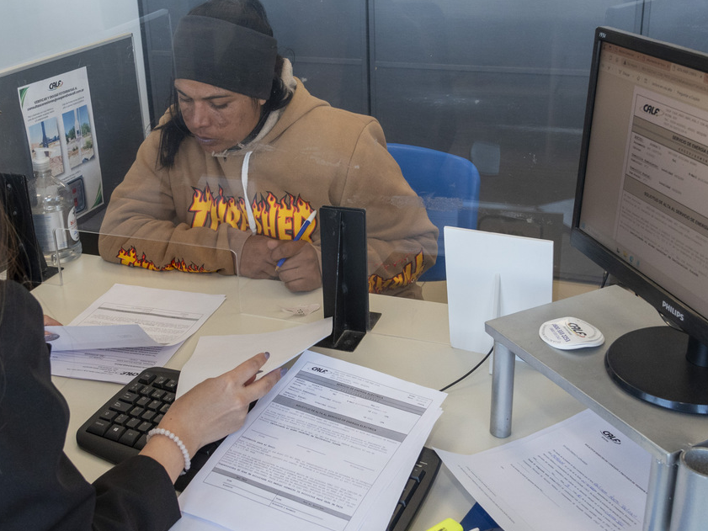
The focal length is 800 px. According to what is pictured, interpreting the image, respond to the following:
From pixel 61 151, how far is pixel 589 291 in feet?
3.52

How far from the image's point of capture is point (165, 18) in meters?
1.55

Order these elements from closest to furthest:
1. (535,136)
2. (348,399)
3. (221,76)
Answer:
(348,399), (221,76), (535,136)

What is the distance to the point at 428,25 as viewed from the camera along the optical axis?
6.55 ft

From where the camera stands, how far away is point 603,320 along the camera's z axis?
1.08m

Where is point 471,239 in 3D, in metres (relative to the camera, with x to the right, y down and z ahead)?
(0.17, -0.04, 1.19)

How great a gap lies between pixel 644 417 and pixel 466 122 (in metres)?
1.26

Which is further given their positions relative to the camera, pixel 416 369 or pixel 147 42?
pixel 147 42

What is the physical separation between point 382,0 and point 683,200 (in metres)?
1.14

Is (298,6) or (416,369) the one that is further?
(298,6)

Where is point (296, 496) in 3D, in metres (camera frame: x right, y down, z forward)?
(-0.07, 0.27, 0.96)

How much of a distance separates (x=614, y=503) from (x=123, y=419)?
0.63m

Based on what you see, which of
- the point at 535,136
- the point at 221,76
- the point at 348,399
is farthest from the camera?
the point at 535,136

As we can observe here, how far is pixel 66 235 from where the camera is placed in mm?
1592

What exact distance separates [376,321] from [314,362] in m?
0.20

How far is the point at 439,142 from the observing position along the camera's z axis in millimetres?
1996

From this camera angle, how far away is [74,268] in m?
1.61

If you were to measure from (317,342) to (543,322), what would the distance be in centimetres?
38

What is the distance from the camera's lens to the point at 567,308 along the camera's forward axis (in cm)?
110

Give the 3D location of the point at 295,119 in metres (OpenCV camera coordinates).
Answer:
(-0.11, -0.28, 1.53)

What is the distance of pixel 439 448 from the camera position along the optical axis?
1.06 metres

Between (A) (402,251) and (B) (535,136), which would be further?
(B) (535,136)

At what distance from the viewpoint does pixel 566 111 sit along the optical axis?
2010mm
